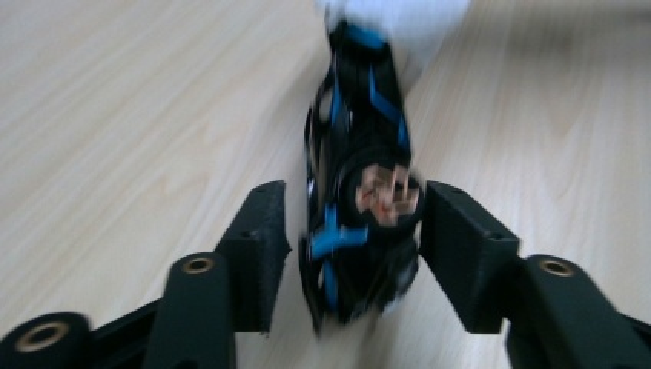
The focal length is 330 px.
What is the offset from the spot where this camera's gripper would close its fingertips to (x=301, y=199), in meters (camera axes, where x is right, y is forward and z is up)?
(-0.021, 0.053, 0.000)

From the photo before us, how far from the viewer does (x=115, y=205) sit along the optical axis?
0.559 feet

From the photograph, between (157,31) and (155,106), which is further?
(157,31)

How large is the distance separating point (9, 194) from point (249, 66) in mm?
153

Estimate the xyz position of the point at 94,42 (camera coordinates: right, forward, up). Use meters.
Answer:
(-0.175, 0.250, 0.108)

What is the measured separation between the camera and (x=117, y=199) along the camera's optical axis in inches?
6.78

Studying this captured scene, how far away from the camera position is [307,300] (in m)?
0.127

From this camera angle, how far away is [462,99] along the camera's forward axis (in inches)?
7.79

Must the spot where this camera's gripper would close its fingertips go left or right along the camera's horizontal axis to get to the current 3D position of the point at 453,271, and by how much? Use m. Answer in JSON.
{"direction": "right", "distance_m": 0.022}

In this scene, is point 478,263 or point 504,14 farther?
point 504,14

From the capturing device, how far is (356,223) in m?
0.087

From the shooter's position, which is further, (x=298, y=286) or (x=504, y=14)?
(x=504, y=14)

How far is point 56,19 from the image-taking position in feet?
0.891

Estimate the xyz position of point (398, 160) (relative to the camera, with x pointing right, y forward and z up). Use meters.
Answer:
(0.020, 0.091, 0.007)

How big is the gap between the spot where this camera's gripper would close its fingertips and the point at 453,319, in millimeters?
65

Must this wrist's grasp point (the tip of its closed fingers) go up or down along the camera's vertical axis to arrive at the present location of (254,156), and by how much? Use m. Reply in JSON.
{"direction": "up", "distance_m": 0.023}

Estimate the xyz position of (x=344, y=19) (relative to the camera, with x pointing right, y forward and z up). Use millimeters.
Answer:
(6, 113, 56)

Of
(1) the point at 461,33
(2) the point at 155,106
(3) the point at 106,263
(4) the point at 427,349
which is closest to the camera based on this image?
(4) the point at 427,349

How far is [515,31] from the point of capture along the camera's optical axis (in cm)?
23.1

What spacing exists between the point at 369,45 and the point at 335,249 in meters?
0.067

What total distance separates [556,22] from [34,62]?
376 mm

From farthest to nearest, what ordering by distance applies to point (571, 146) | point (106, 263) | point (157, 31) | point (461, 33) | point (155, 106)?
point (157, 31)
point (461, 33)
point (155, 106)
point (571, 146)
point (106, 263)

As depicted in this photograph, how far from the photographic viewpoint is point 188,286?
60 mm

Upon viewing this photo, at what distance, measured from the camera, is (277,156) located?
182 millimetres

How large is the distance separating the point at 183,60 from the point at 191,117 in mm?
58

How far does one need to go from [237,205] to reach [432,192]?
4.11 inches

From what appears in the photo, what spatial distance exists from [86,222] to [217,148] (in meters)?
0.074
